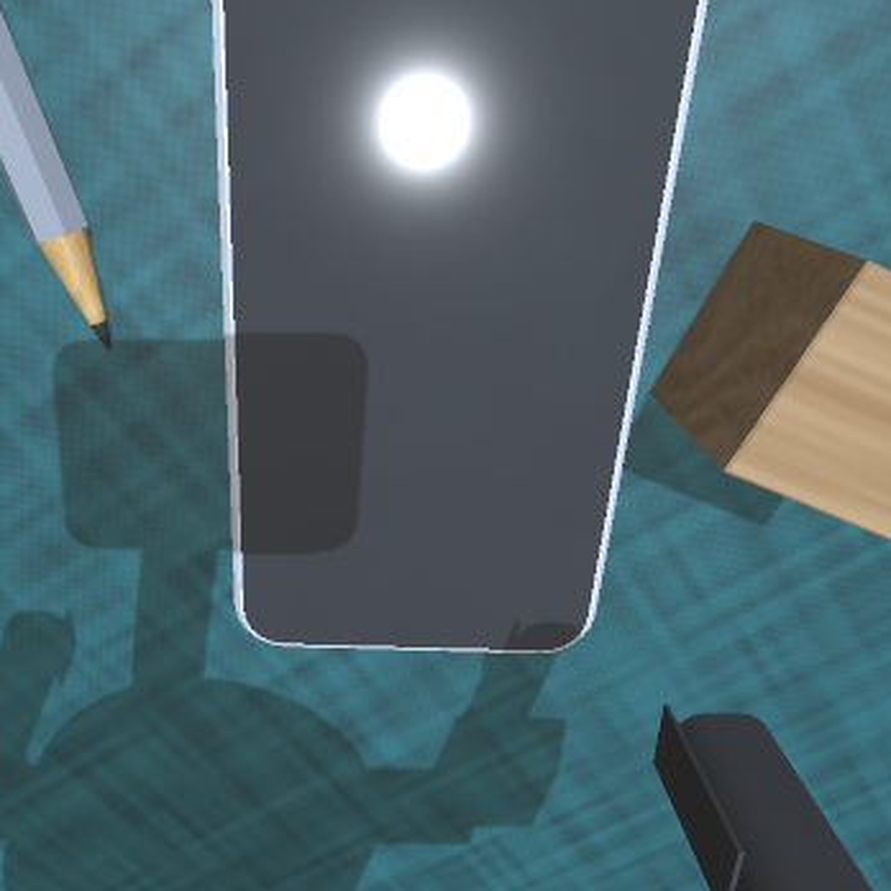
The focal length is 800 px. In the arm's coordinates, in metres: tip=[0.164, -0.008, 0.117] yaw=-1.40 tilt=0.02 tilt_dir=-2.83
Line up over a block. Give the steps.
Block: pixel (846, 382)
Going straight down, the gripper lands at: (334, 530)
Error right in the image: about 0.075 m
Error up in the image: about 0.042 m
Image right, in the arm's axes = (cos(yaw), sin(yaw)) = (cos(-1.40), sin(-1.40)) = (0.170, -0.985)
Image up, in the arm's axes = (-sin(yaw), cos(yaw)) = (0.985, 0.170)
Move = error right * image right + error up * image up = 0.075 * (0.170, -0.985) + 0.042 * (0.985, 0.170) = (0.054, -0.067) m
New position = tip + move = (0.164, -0.008) + (0.054, -0.067) = (0.218, -0.075) m
Length of the move = sqrt(0.054^2 + (-0.067)^2) = 0.086 m
Lined up already (within 0.02 m)? 0.086 >= 0.02, so no
